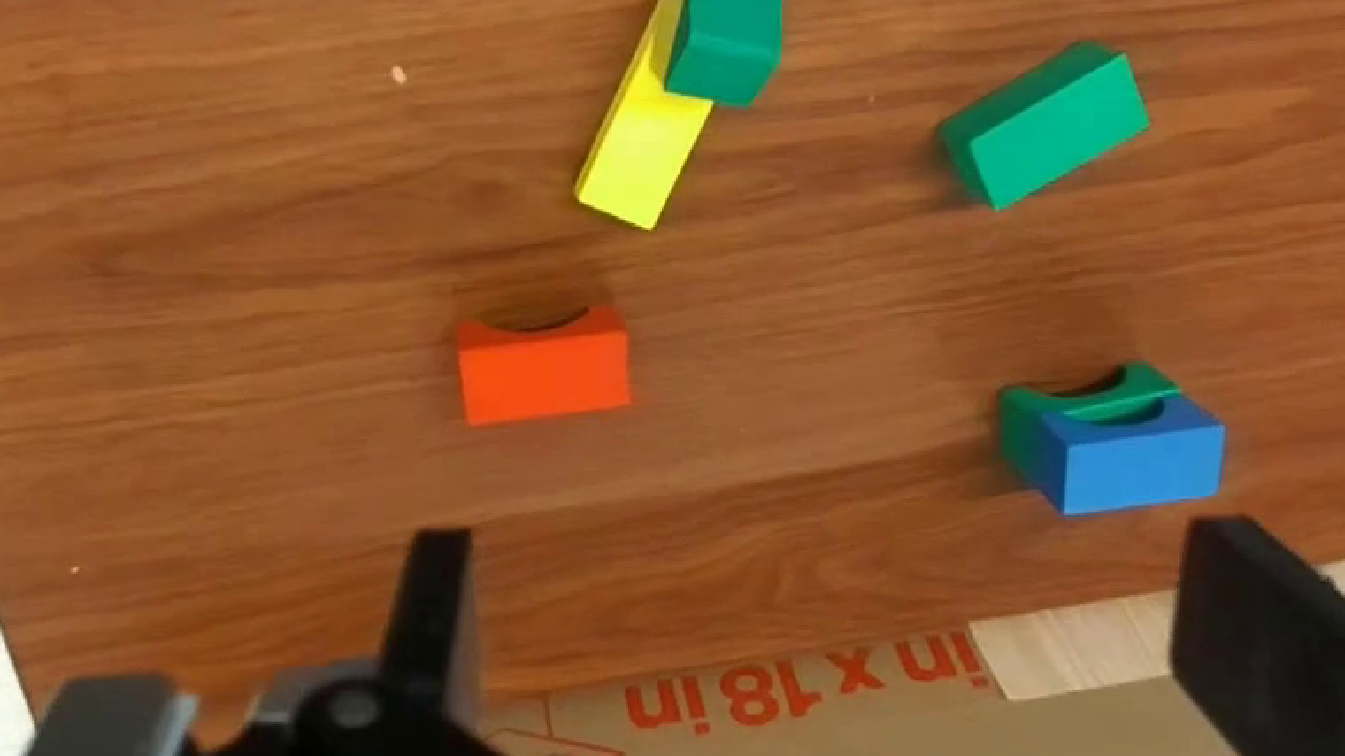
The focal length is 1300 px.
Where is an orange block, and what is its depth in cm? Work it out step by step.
Location: (544, 374)
Opposite edges: (459, 377), (628, 355)
Size in pixels = sqrt((628 - 459)^2 + (377 - 355)^2) = 170 px
Physical size: about 6.1 cm
Distance from the camera = focal length * physical size / size in pixels = 1300 * 6.1 / 170 = 46.6 cm
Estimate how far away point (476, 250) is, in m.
0.473
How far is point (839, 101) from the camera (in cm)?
46.5
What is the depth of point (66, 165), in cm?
44.3
